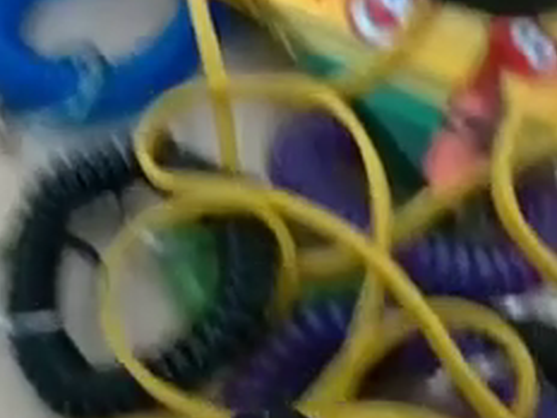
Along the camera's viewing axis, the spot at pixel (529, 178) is 14 centimeters out.
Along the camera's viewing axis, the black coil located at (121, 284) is 14 centimeters out.
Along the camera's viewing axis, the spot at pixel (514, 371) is 12 centimeters out.
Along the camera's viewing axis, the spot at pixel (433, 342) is 11 centimeters out.
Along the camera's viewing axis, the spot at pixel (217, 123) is 14 centimeters out.
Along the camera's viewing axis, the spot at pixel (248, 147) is 16 centimeters out.
